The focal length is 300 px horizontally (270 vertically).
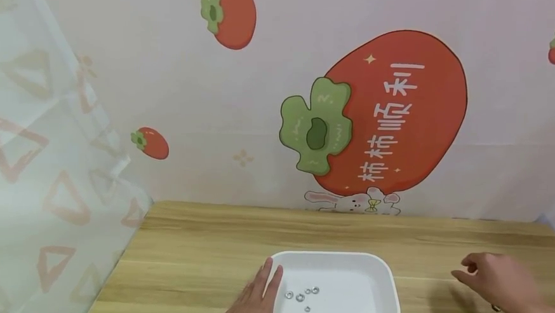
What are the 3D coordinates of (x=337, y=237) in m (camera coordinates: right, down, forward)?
(0.138, 0.208, 0.668)

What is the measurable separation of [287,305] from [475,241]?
47.3 centimetres

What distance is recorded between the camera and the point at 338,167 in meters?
0.62

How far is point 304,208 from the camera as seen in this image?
742mm

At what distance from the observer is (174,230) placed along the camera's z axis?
2.274ft

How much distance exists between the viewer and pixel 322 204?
0.73m

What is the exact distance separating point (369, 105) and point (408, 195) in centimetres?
29.1

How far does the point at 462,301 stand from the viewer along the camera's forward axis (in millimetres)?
524

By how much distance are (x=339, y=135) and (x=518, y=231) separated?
1.797ft

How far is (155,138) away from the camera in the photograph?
616mm

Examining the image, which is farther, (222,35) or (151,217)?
(151,217)

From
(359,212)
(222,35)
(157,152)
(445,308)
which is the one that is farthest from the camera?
(359,212)

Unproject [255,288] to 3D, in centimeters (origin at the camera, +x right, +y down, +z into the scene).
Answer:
(-3.7, 24.9, 49.8)

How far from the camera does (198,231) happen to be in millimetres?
682

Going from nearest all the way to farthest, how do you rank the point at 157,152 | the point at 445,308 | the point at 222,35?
1. the point at 222,35
2. the point at 445,308
3. the point at 157,152

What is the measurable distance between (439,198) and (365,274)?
27.2 cm

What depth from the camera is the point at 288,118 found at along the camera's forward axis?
0.55 m

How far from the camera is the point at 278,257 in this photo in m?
0.57

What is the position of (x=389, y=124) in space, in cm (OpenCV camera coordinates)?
(20.5, -6.6, 53.8)

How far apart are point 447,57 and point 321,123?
22.6 cm

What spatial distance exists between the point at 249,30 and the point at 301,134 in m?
0.21

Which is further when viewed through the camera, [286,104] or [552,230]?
[552,230]
